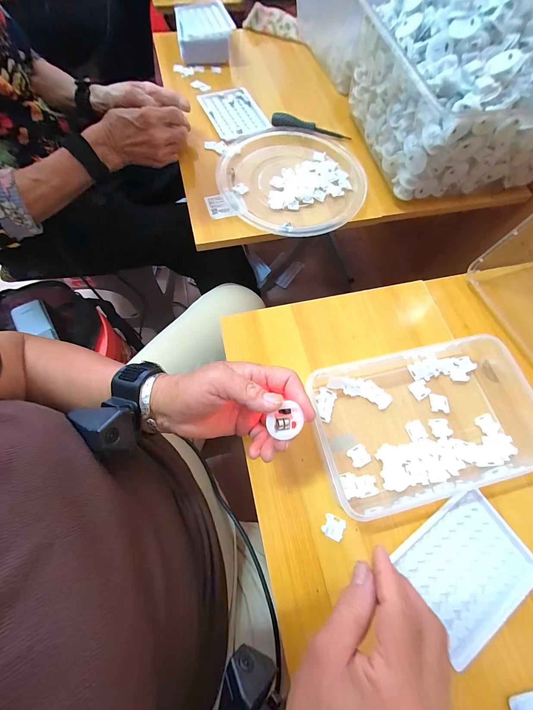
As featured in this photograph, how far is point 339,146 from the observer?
19.41 inches

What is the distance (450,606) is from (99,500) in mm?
325

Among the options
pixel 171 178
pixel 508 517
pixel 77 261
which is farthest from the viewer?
pixel 77 261

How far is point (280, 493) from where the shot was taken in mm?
296

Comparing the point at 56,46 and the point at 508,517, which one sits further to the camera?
the point at 56,46

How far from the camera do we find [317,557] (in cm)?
27.6

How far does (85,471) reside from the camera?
0.203m

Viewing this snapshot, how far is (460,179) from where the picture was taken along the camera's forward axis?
1.390 ft

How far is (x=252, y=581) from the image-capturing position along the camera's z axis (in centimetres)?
33.5

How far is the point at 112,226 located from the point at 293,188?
0.331 m

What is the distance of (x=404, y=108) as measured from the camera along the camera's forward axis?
1.282ft

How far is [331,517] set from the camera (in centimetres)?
28.7

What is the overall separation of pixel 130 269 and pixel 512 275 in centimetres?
68.9

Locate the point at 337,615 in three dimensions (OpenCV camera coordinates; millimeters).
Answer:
(47, 173, 186)

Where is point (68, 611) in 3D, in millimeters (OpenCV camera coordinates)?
(-109, 141, 155)

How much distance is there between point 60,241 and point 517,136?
28.86 inches

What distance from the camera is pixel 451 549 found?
0.281 metres

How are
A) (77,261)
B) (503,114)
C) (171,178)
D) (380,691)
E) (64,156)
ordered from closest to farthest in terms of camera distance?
(380,691) → (503,114) → (64,156) → (171,178) → (77,261)

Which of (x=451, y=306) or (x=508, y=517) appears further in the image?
(x=451, y=306)

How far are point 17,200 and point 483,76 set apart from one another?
1.952 ft

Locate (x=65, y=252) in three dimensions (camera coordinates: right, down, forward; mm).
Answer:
(-384, -196, 537)

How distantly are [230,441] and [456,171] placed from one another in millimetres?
757
